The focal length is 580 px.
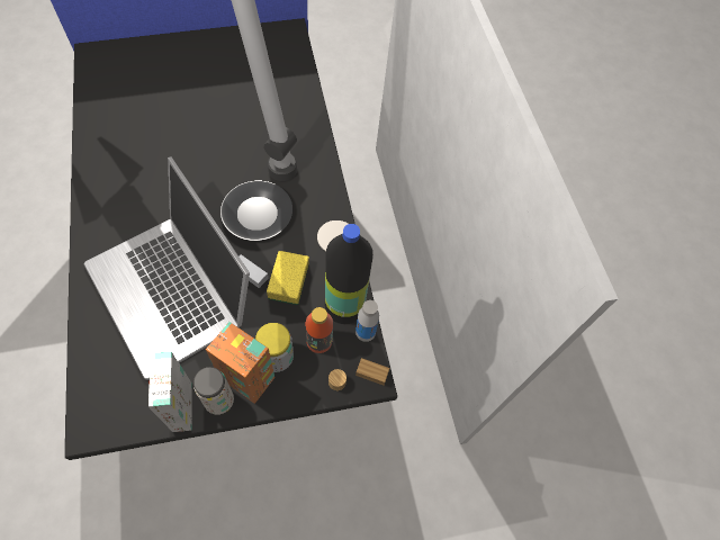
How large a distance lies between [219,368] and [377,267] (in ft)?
3.550

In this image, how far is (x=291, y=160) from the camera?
4.679 ft

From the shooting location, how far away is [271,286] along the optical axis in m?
1.259

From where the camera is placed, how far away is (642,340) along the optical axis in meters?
2.042

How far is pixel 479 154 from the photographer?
4.291 ft

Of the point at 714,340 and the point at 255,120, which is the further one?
the point at 714,340

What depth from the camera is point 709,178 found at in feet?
7.865

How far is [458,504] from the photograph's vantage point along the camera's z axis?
174.9 cm

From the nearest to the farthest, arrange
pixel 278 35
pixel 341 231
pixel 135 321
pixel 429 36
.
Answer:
pixel 135 321 < pixel 341 231 < pixel 429 36 < pixel 278 35

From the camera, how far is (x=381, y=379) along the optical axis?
119.1 cm

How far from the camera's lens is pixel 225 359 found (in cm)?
103.5

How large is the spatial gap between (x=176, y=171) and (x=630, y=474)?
1594mm

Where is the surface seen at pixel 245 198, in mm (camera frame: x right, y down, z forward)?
(-277, -173, 1400)

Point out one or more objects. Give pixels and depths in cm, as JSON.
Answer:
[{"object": "cylinder", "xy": [336, 379], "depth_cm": 117.8}, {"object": "box", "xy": [242, 361], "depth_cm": 103.5}, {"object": "jar", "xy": [213, 390], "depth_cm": 105.1}, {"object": "sponge", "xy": [288, 278], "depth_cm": 127.1}]

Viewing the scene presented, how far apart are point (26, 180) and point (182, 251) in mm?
1285

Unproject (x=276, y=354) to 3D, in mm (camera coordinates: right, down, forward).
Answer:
(-163, 164, 1121)

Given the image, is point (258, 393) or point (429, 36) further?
point (429, 36)

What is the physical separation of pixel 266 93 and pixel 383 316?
100.4 cm
